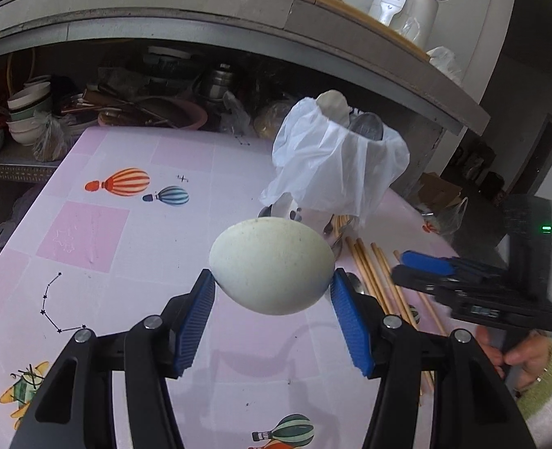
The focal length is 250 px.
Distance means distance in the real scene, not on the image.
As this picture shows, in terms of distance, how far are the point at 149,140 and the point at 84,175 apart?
0.137 metres

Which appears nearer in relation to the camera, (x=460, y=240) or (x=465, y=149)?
(x=460, y=240)

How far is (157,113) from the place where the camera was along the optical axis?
19.82 inches

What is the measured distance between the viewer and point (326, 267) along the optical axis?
0.108m

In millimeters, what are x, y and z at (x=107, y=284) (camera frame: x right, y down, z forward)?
(-159, 59, 195)

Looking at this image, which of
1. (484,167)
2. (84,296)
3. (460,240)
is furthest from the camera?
(484,167)

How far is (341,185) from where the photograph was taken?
0.221m

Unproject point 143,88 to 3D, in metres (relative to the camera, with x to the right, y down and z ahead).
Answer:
(-0.392, -0.394, 0.586)

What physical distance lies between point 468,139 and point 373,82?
4.560 meters

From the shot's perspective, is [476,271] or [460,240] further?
[460,240]

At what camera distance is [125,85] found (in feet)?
1.811

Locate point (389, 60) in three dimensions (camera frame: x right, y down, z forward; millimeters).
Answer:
(200, -284, 338)

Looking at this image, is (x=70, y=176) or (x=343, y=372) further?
(x=70, y=176)

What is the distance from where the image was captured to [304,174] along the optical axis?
8.68 inches

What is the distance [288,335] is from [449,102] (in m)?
0.562

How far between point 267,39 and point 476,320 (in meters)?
0.442

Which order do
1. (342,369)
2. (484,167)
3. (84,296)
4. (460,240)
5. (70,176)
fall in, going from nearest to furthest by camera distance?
(84,296) → (342,369) → (70,176) → (460,240) → (484,167)

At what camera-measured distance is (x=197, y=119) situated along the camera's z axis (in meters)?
0.575

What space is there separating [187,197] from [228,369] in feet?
0.732

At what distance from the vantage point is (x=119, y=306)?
0.608 ft

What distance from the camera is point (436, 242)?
44.1 cm

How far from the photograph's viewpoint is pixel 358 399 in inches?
7.23

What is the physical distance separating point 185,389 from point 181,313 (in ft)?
0.417
